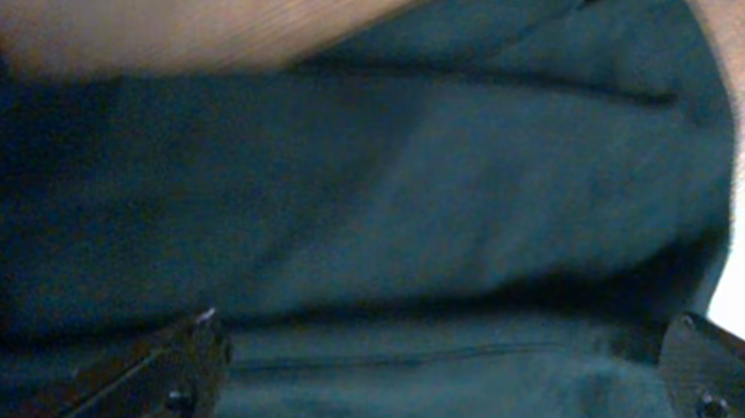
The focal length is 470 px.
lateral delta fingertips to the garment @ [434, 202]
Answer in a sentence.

Relative to the jaws, the side-to-side position of the garment @ [434, 202] is 0.005 m to the left.

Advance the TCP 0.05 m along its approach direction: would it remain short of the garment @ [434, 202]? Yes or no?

yes

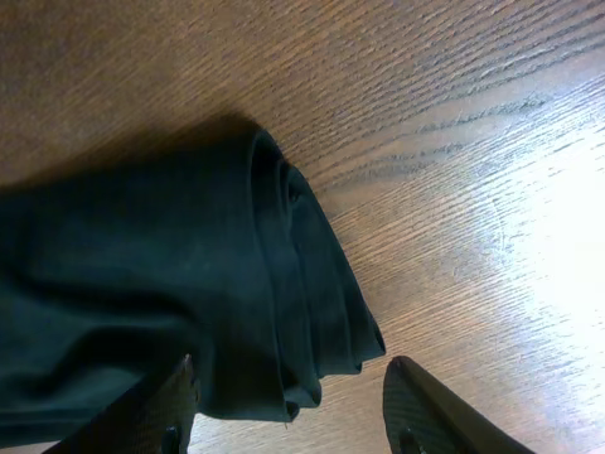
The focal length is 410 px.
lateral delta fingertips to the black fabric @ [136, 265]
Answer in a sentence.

Relative to the jaws, the side-to-side position of the black fabric @ [136, 265] is 0.067 m to the left.

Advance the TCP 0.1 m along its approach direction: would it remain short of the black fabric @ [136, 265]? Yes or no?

no

